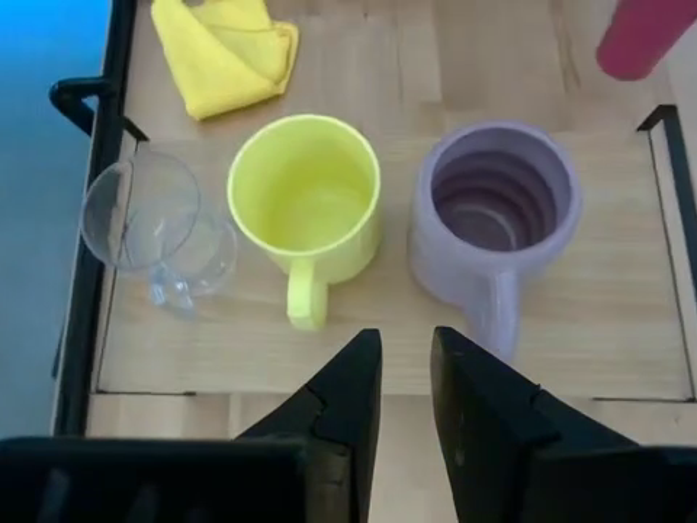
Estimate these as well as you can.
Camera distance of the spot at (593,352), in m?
0.306 m
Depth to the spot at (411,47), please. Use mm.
573 mm
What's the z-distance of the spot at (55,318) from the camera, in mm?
1398 mm
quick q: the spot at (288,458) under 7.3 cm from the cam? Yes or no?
Yes
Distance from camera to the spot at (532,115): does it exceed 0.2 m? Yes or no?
Yes
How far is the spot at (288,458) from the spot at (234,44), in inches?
24.7 in
